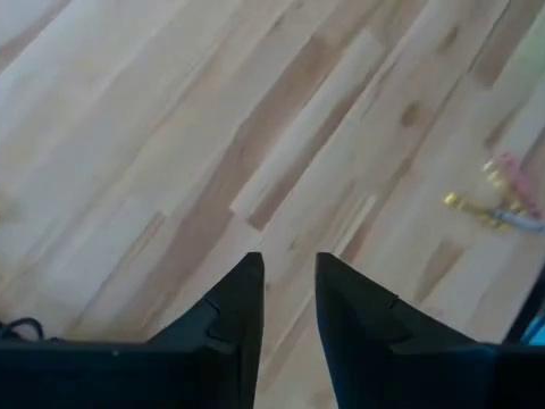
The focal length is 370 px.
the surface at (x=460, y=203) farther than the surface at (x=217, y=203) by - 5.9 cm
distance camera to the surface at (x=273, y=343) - 39.2 cm
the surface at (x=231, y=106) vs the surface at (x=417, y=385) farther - the surface at (x=231, y=106)
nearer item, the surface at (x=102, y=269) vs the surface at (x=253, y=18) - the surface at (x=102, y=269)
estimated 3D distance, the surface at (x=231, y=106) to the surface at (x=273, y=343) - 26.2 cm
